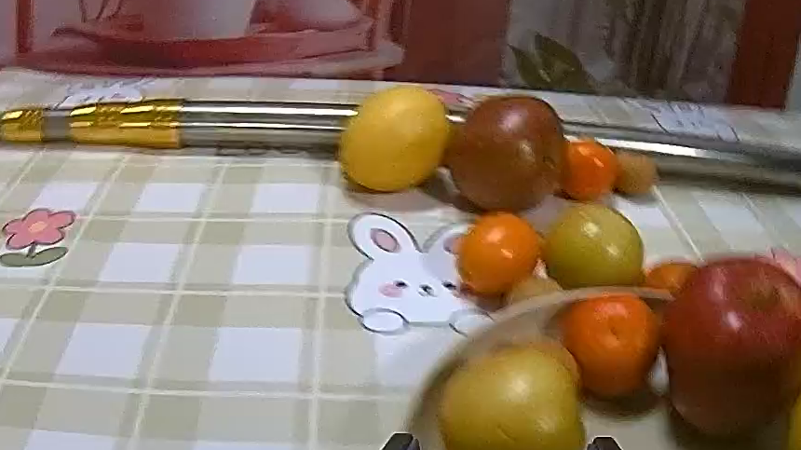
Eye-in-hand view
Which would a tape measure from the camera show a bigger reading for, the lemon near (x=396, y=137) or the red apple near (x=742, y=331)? The lemon
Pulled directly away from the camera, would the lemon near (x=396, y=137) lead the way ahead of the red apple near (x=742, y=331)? Yes
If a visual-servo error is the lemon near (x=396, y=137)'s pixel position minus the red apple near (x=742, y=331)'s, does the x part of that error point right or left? Left
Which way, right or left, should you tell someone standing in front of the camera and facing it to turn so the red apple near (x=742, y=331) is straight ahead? Left
